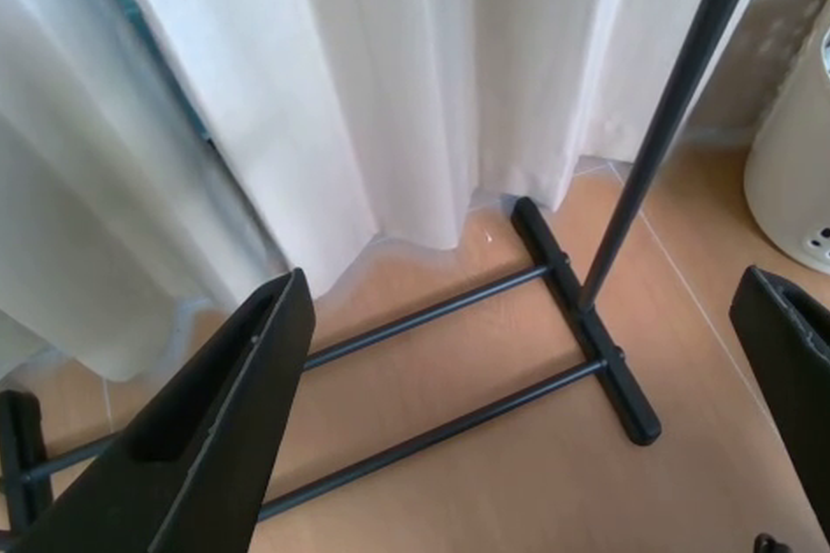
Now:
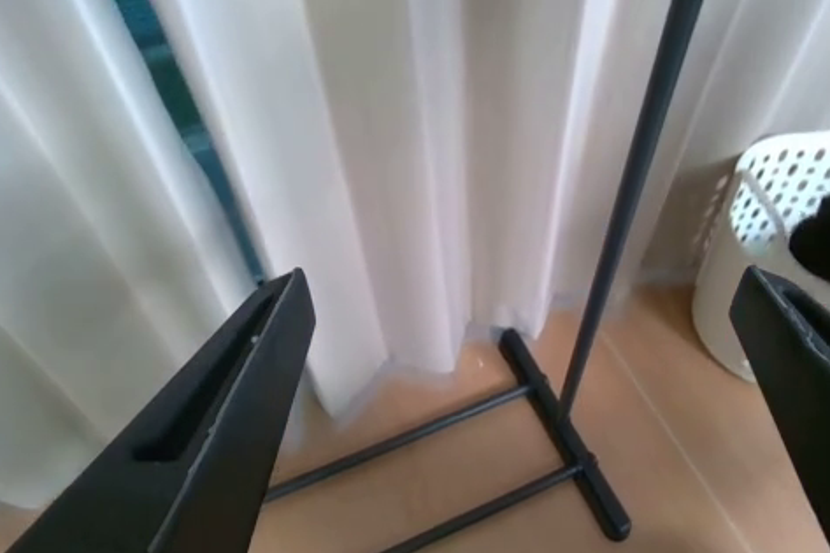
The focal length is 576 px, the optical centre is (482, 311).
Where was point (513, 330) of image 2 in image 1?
[528, 200]
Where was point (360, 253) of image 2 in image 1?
[330, 89]
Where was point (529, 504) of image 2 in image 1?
[543, 404]
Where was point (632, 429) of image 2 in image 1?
[666, 319]
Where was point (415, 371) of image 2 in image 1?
[410, 247]
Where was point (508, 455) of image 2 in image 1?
[519, 347]
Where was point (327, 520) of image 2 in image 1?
[309, 418]
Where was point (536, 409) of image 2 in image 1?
[553, 294]
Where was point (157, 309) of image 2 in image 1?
[61, 161]
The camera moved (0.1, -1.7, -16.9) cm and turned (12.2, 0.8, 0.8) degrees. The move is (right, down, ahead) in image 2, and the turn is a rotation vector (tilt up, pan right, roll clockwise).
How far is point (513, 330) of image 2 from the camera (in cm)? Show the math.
In image 1: (528, 200)
Lens distortion: small
Corrected for the turn = (528, 200) rotated by (-12.2, -0.8, -0.8) degrees = (518, 323)
Shift in y = 323 − 330 = -7 px, too small to triangulate
Depth by eye ≈ 108.2 cm
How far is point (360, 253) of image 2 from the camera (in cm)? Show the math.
In image 1: (330, 89)
Lens distortion: small
Corrected for the turn = (330, 89) rotated by (-12.2, -0.8, -0.8) degrees = (328, 223)
Shift in x = 328 − 360 = -32 px
Pixels from centre = 328 − 482 = -154 px
Depth = (focal length × move right − pixels from centre × move ahead) / shift = (576 × 0.1 − (-154) × (-16.9)) / (-32) = (57.6 − 2602.6) / (-32) = -2545 / (-32) = 79.5 cm
